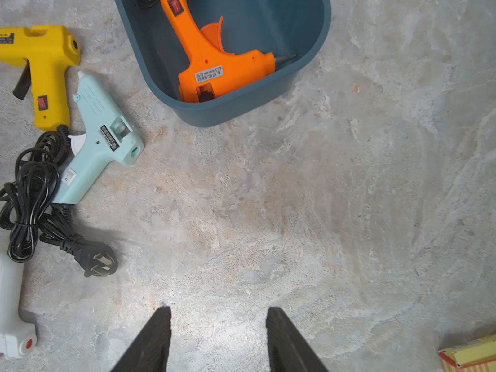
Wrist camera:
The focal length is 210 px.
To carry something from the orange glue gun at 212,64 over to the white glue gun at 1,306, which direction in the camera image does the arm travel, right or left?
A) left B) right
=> A
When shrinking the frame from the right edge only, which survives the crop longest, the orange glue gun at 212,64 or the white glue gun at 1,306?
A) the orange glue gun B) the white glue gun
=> B
